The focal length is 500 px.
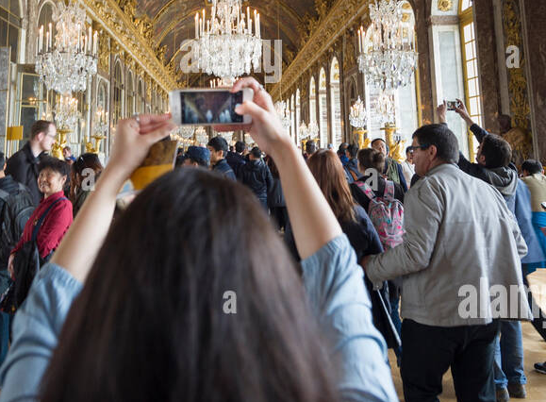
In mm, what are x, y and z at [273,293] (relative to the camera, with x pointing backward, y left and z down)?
(-666, 4, 108)

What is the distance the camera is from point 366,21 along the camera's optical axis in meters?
15.1

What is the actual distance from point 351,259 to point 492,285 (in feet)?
5.87

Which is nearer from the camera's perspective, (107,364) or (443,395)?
(107,364)

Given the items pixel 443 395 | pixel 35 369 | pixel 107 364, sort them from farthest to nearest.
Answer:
pixel 443 395 > pixel 35 369 > pixel 107 364

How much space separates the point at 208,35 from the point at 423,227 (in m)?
4.75

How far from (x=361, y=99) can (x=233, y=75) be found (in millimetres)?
10214

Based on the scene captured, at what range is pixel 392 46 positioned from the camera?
7.15 metres

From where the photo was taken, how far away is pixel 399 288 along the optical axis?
12.6 feet

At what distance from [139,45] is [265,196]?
1973cm

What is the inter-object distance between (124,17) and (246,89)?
2146 centimetres

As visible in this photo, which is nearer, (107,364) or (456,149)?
(107,364)

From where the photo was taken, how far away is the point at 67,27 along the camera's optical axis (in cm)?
730

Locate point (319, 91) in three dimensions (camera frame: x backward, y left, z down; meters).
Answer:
(-24.29, -2.23, -5.56)

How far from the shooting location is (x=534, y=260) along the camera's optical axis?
14.2 feet

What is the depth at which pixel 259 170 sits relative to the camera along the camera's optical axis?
809 cm

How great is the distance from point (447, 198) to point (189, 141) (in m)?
18.1

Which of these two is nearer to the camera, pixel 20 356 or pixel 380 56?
pixel 20 356

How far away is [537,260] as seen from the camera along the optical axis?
171 inches

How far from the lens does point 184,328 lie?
0.62 metres

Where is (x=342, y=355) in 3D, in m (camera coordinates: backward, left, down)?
(-0.93, -0.11, 0.25)

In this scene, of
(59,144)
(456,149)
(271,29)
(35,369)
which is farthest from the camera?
(271,29)

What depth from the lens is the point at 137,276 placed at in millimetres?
650
